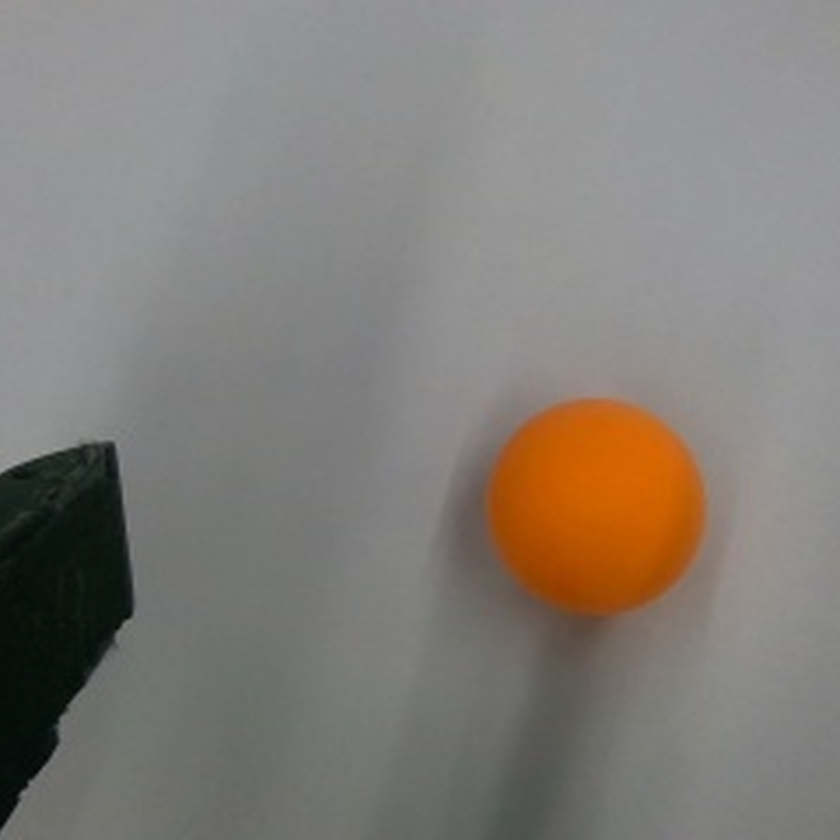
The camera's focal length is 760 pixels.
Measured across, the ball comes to 3.9 cm.
